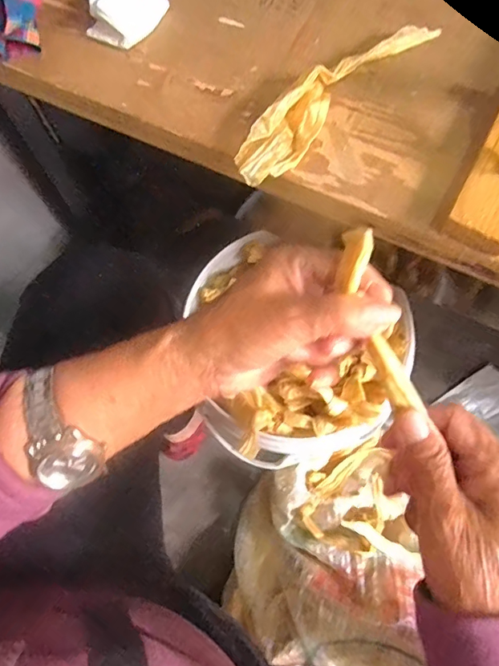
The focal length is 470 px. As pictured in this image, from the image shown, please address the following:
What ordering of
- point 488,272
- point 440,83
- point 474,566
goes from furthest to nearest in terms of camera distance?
point 440,83
point 488,272
point 474,566

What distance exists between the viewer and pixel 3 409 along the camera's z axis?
10.33 inches

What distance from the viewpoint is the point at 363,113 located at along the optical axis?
15.16 inches

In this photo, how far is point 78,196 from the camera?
65.5cm

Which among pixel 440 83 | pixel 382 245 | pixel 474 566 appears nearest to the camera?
pixel 474 566

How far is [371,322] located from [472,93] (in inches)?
10.30

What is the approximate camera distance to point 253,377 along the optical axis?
0.911 ft

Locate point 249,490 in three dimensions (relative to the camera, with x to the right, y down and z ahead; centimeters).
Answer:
(-0.1, 23.8, 71.6)

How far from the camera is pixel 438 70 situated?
1.301ft

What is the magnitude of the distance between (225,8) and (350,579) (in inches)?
25.61

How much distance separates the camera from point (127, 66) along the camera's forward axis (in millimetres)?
410

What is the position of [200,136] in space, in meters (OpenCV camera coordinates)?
(-0.040, -0.159, 0.383)

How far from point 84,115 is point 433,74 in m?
0.297

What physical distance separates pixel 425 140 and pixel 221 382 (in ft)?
0.847

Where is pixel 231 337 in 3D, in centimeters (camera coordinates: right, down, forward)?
(-1.0, 0.2, 25.3)

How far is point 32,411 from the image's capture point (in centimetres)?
26.5

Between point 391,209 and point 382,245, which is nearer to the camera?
point 391,209

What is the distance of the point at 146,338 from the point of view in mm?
269

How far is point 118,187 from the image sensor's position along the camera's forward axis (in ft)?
2.188

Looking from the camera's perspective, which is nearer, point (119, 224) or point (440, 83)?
point (440, 83)

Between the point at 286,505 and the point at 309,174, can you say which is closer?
the point at 309,174

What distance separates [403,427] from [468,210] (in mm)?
169

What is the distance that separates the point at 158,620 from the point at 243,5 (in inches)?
20.08
